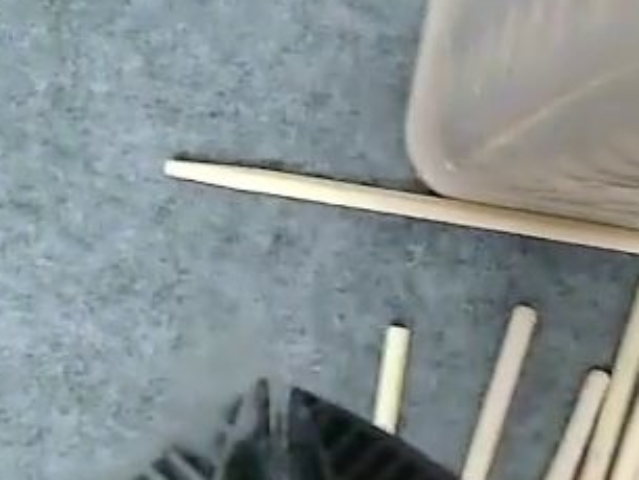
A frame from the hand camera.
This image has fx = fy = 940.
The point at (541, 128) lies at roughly 144 millimetres from the camera.
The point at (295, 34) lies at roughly 234 millimetres from the camera.
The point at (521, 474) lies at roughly 240 millimetres from the camera.
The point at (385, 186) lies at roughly 236 millimetres from the camera.
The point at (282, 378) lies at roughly 236 millimetres from the camera.
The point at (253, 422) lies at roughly 124 millimetres from the camera.
